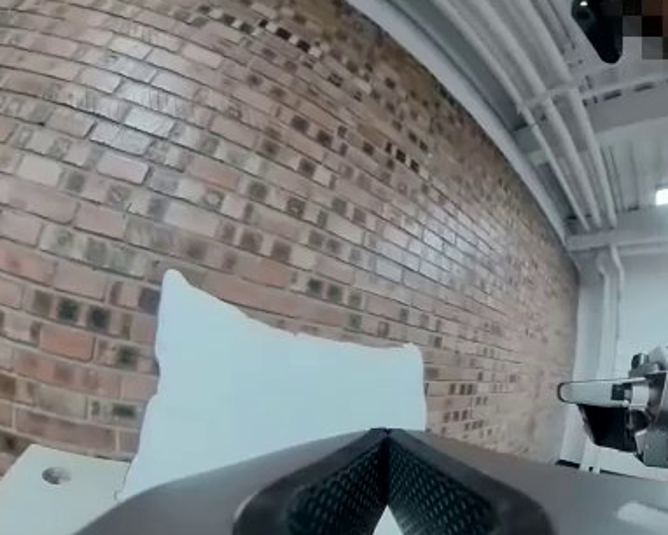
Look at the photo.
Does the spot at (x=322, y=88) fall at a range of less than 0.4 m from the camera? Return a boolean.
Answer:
False
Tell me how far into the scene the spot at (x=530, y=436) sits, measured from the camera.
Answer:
Approx. 137.3 cm
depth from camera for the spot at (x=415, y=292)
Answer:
Approx. 86.4 cm
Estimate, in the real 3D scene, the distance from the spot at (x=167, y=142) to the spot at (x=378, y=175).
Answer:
Approx. 59.2 cm
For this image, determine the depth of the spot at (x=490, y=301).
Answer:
Approx. 112.6 cm
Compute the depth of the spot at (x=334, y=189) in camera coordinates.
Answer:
Approx. 74.9 cm
